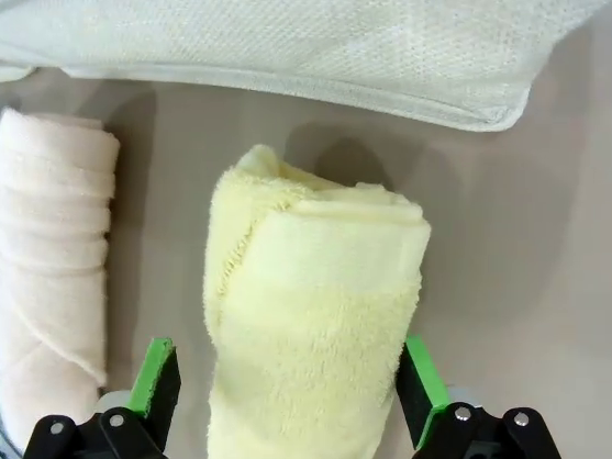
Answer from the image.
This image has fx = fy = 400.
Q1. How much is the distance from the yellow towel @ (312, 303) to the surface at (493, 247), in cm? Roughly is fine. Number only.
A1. 10

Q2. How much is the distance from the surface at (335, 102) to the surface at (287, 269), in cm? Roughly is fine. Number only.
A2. 10

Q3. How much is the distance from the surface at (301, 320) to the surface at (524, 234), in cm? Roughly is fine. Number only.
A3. 11

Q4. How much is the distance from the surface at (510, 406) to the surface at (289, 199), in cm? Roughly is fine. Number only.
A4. 15

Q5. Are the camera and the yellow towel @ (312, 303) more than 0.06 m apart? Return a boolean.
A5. True

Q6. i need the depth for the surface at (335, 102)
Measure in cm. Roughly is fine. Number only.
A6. 17

